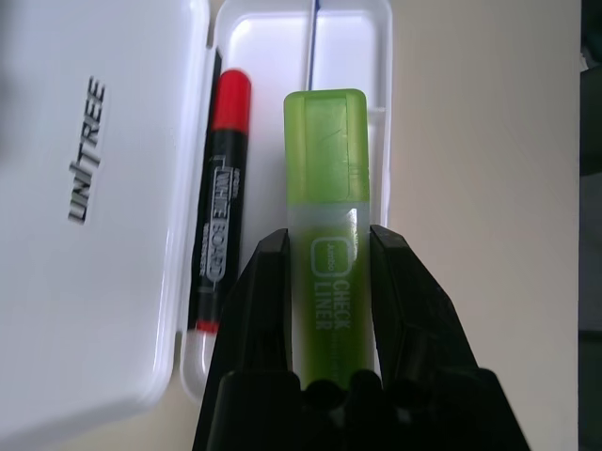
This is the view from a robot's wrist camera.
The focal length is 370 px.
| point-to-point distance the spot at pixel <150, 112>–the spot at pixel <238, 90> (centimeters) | 4.2 |
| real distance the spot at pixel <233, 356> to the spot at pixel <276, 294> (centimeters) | 1.9 |
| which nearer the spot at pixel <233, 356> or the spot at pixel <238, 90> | spot at pixel <233, 356> |
